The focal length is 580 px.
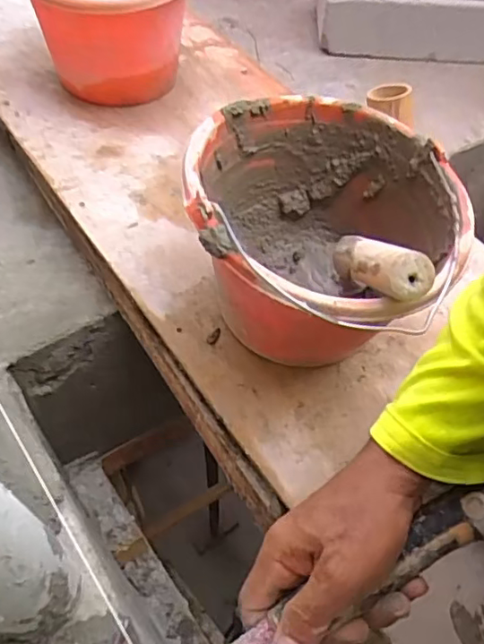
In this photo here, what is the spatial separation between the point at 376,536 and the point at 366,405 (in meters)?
0.219

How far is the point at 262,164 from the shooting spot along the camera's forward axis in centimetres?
56.6

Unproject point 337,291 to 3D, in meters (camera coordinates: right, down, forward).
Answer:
(0.089, -0.028, 0.530)

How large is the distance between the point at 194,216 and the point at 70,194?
30.0 cm

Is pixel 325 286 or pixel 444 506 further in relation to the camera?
pixel 325 286

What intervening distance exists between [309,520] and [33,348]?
0.427m

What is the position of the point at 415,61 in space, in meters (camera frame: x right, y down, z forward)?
(0.307, -0.462, 1.005)

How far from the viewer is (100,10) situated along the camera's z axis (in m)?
0.646

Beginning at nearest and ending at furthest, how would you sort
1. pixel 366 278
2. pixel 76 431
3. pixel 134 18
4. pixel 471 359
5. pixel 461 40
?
pixel 471 359
pixel 366 278
pixel 134 18
pixel 76 431
pixel 461 40

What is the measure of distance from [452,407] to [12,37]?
35.22 inches

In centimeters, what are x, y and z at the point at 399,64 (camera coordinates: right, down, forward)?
(28.0, -45.9, 101.1)

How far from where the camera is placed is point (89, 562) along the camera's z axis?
50.6 cm

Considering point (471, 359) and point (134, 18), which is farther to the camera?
point (134, 18)

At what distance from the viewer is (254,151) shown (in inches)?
21.83

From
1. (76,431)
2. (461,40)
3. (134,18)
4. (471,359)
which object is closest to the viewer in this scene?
(471,359)

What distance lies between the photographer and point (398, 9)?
948mm

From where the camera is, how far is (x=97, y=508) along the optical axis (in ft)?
2.831

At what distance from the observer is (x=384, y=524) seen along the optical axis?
312 millimetres

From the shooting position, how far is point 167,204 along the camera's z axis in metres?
0.666

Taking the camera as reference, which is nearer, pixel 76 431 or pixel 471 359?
pixel 471 359

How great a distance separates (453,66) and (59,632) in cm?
102.8

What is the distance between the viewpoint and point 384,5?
37.66 inches

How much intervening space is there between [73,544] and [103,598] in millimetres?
52
